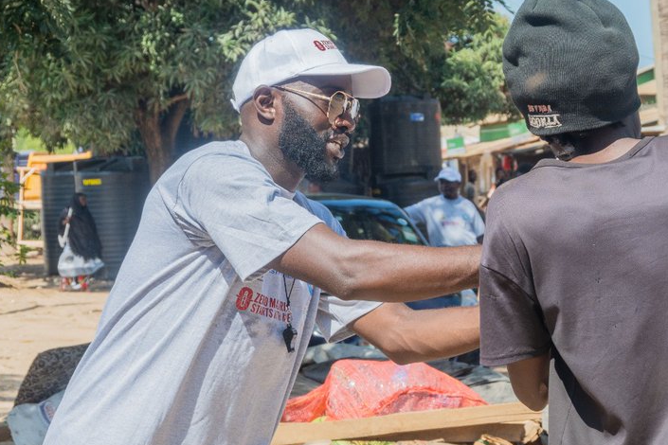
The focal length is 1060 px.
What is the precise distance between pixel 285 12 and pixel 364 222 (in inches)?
194

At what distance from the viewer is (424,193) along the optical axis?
62.6 ft

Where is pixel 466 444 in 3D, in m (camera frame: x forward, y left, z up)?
(5.30, -0.67, -1.12)

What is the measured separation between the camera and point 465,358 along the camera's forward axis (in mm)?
7807

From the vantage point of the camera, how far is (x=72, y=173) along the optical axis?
21151 mm

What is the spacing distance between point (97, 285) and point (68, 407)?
59.2 ft

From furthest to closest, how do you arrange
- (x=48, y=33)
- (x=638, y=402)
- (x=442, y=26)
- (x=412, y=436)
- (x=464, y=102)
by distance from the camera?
1. (x=464, y=102)
2. (x=442, y=26)
3. (x=48, y=33)
4. (x=412, y=436)
5. (x=638, y=402)

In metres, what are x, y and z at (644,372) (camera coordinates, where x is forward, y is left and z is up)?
(1.81, -0.54, -0.26)

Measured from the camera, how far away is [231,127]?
1450cm

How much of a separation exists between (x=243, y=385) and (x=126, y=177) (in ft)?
60.4

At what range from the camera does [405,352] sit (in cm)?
249

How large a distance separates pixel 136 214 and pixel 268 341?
18571 millimetres

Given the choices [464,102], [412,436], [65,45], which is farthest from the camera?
[464,102]

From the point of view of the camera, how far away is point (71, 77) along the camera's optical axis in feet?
47.5

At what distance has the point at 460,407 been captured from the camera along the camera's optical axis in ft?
17.7

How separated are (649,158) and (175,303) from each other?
3.47ft

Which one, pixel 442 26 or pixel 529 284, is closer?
pixel 529 284

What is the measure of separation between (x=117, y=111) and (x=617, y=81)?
45.8ft

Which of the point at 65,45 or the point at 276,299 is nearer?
the point at 276,299

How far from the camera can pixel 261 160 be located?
2.51 m

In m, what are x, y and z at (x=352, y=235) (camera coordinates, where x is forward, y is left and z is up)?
(8.93, -0.15, -0.11)

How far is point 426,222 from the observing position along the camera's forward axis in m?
10.5
